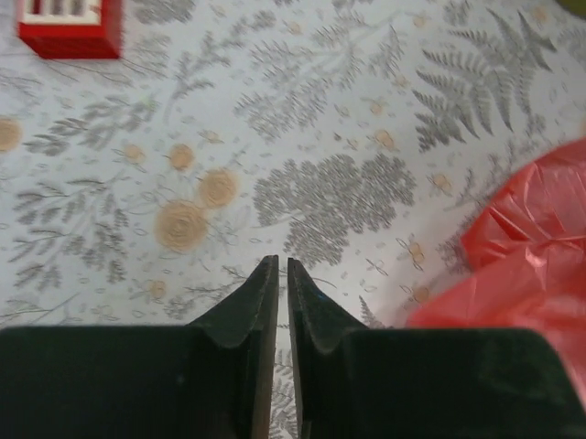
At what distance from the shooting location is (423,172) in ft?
0.97

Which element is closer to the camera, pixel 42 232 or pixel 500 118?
pixel 42 232

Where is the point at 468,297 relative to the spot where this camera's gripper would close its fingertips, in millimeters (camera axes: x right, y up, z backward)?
(124, -32, -90)

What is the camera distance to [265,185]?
0.945 ft

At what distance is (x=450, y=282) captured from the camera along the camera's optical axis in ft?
0.94

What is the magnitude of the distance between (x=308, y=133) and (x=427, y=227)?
12.3cm

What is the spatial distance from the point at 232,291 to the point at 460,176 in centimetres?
25.7

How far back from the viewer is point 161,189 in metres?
0.28

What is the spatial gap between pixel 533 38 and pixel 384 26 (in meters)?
0.13

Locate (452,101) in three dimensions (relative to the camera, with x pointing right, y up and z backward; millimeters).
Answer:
(142, 103, -302)

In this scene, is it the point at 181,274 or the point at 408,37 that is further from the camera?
the point at 408,37

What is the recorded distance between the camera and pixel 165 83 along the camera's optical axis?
0.960ft

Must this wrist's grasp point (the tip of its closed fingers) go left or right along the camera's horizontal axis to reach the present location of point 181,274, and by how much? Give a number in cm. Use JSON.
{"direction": "left", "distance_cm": 7.9}

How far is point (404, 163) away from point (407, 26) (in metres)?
0.12

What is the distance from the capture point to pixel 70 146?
0.28 m

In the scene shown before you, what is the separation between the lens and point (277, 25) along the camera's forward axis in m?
0.30

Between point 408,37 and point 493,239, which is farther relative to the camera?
point 408,37

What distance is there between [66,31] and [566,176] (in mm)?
398

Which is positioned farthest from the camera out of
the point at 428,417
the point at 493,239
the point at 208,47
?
the point at 208,47

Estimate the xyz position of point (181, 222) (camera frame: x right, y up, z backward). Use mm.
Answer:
(-82, 0, -282)

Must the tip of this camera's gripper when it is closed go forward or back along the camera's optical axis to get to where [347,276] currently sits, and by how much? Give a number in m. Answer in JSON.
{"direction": "forward", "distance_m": 0.134}

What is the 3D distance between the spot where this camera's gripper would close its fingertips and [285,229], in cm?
13.6

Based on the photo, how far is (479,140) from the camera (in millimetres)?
300

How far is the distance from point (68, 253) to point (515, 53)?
0.41m

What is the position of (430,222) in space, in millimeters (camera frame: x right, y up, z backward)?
(118, 0, -291)

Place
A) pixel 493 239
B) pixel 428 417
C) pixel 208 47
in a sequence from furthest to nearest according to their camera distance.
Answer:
pixel 208 47 > pixel 493 239 > pixel 428 417

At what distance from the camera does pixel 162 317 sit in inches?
10.81
